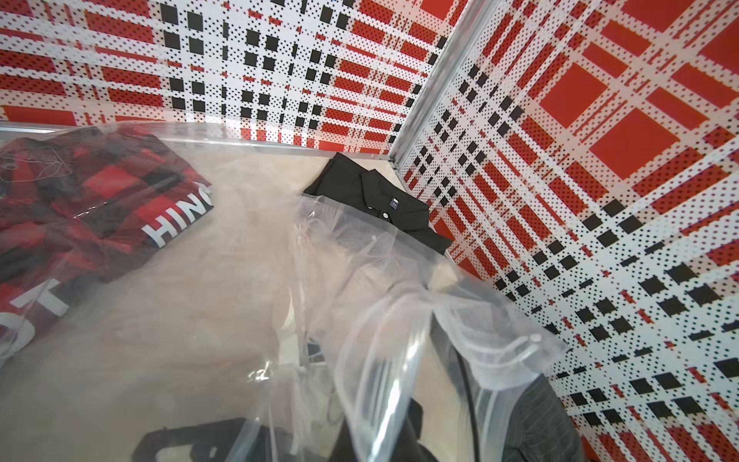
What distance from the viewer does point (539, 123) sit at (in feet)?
1.541

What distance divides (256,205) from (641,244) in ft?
1.951

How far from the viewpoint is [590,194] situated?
0.422 metres

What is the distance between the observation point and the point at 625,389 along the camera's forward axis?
0.411 meters

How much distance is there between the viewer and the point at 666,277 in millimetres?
363

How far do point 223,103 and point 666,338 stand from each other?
0.801 m

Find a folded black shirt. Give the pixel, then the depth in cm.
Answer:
(383, 200), 55.7 cm

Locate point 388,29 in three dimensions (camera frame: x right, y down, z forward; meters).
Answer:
(0.030, -0.358, 0.497)

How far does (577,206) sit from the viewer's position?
43.8cm

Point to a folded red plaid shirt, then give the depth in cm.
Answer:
[99, 208], 32.6 cm

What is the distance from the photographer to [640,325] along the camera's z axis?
1.277ft

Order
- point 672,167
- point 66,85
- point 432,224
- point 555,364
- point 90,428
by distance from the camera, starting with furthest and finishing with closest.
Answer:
point 432,224, point 555,364, point 66,85, point 672,167, point 90,428

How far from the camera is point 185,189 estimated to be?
0.394 m

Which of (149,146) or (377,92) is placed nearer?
(149,146)

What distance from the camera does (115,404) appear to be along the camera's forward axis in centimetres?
24.4

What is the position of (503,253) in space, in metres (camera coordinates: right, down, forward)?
(0.277, 0.050, 0.548)

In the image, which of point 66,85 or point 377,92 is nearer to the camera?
point 66,85

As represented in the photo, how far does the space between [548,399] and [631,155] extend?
392 millimetres

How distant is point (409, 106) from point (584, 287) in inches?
20.38
